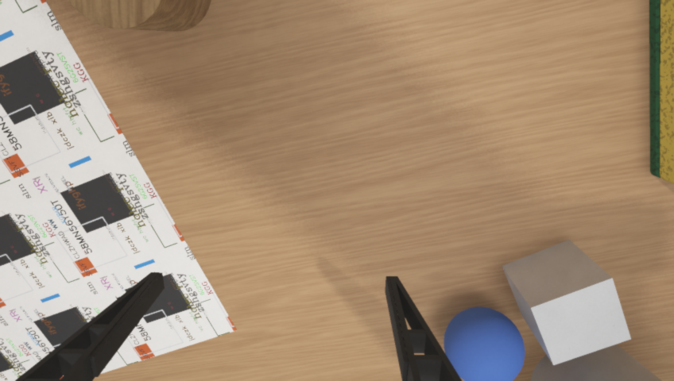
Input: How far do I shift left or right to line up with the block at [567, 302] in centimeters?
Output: Around 13.2 cm to the right.
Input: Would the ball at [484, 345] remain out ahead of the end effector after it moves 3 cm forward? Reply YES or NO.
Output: YES.
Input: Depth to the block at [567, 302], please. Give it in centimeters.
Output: Estimated at 19.6 cm.
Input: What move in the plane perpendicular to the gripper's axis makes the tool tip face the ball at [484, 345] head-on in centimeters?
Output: Jog 9.6 cm to the right and 7.1 cm down.
